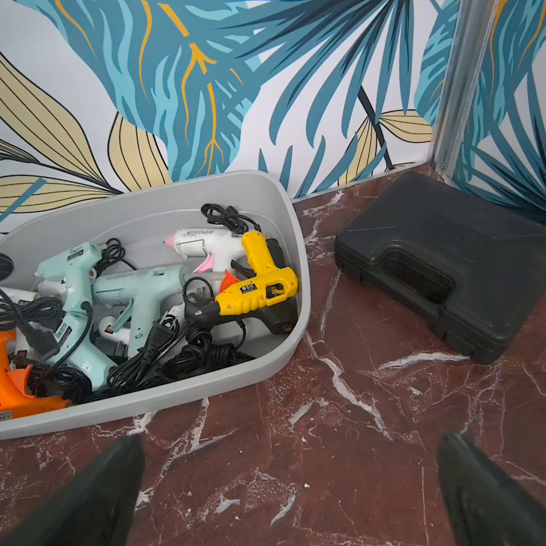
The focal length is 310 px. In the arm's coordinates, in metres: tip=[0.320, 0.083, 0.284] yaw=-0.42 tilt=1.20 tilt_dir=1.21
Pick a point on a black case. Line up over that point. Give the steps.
Black case: at (465, 260)
Where the gripper would land: (331, 532)
Offset right in the picture ≈ 0.185 m
Offset up in the picture ≈ 0.238 m
Picture right, in the arm's axes = (cos(yaw), sin(yaw)) = (cos(-0.42), sin(-0.42)) = (0.913, -0.408)
Picture up, in the arm's axes = (-sin(yaw), cos(yaw)) = (0.408, 0.913)
Move = offset right × picture right + offset up × picture up = 0.185 × (0.913, -0.408) + 0.238 × (0.408, 0.913) = (0.266, 0.142) m
Target = tip + move = (0.320, 0.083) + (0.266, 0.142) = (0.586, 0.225) m
Distance to move = √(0.266² + 0.142²) = 0.302 m
Already lined up (within 0.02 m)? 0.302 ≥ 0.02, so no
